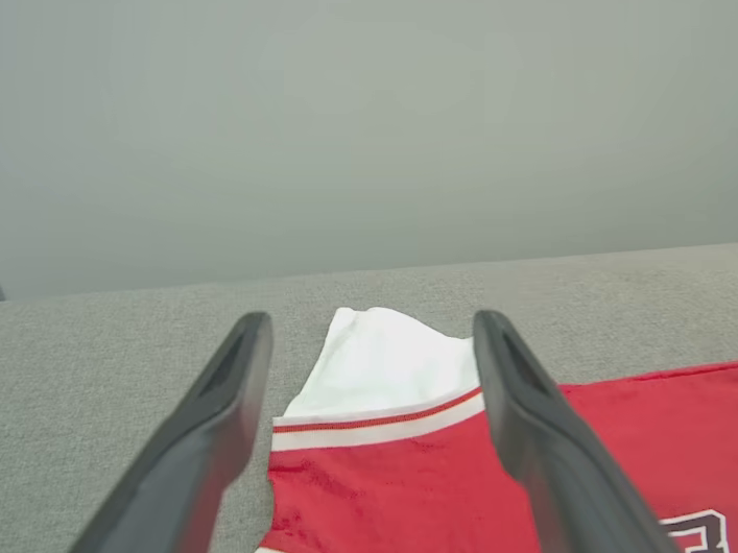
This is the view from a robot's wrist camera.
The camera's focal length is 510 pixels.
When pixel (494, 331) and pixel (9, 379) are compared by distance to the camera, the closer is pixel (494, 331).
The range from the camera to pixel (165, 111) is 54.5 centimetres.
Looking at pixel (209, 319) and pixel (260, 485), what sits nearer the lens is pixel (260, 485).
